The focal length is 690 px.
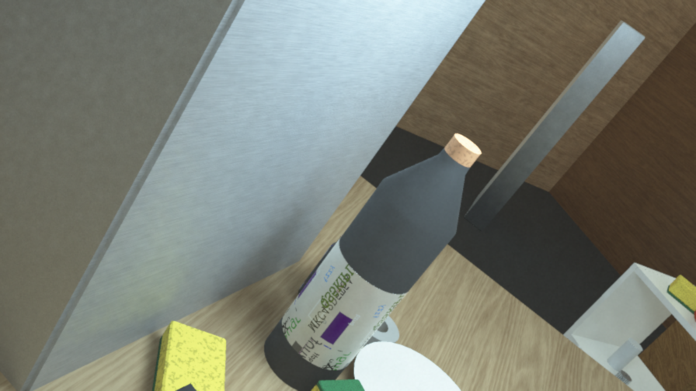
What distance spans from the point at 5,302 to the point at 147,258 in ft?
0.366

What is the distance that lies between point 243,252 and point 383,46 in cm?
26.0

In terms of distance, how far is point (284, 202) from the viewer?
28.12 inches

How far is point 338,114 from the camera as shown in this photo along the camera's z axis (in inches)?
25.84

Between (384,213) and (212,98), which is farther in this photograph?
(384,213)

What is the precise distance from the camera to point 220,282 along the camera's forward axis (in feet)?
2.395

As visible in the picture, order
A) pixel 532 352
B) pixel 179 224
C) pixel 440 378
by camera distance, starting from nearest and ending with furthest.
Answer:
pixel 179 224 < pixel 440 378 < pixel 532 352

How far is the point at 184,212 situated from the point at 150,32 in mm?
160

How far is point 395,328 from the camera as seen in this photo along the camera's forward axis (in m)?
0.895

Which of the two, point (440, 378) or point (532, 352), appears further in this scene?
point (532, 352)

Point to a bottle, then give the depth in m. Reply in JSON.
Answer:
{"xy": [370, 268], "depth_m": 0.658}

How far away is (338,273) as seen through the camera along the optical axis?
67.8 centimetres

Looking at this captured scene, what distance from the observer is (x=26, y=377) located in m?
0.538

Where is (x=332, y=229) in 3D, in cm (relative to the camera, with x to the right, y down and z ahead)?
(-2.3, 5.2, 105.6)

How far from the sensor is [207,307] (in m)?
0.751

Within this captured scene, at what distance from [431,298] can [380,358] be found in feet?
0.809

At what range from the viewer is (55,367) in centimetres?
55.5

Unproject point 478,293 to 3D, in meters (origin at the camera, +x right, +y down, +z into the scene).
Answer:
(0.221, 0.166, 1.169)
